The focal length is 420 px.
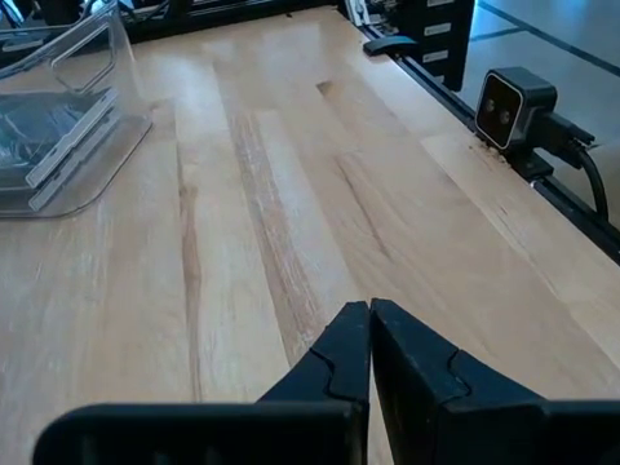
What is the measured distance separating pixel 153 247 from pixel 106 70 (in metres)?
0.19

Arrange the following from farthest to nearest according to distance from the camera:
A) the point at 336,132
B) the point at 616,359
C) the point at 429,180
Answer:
1. the point at 336,132
2. the point at 429,180
3. the point at 616,359

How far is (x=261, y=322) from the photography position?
0.751 feet

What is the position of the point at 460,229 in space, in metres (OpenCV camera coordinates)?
(0.096, -0.002, 0.262)

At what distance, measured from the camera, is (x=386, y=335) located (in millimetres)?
83

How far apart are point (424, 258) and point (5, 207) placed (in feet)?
1.02

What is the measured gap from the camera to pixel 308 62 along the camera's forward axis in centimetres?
48.9

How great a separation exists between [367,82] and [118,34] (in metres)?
0.23

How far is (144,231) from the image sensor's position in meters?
0.30

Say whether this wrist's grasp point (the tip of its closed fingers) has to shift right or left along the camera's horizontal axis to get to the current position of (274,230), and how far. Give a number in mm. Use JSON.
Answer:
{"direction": "left", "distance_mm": 38}

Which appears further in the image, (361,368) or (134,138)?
(134,138)

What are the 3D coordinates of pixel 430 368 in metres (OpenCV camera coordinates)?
(0.020, 0.022, 0.067)

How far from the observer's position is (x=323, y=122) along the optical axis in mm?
383

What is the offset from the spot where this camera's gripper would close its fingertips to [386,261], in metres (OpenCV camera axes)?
(0.032, -0.003, 0.141)

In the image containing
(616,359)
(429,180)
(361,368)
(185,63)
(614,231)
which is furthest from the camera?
(185,63)

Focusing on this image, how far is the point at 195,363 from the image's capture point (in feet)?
0.70

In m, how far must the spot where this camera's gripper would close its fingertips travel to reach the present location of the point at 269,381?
0.11

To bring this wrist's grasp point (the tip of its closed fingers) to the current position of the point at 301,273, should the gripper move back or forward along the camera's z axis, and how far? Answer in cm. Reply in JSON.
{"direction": "forward", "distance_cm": 14.2}

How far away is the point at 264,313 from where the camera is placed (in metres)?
0.23

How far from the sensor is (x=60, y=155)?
13.25 inches

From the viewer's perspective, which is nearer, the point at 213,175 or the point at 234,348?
the point at 234,348

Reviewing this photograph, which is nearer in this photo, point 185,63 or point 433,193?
point 433,193

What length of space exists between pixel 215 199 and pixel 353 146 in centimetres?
12.0

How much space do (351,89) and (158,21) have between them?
333 mm

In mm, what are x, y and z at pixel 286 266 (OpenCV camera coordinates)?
(-14, 21, 257)

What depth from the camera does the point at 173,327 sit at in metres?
0.23

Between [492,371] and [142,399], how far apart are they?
0.19 m
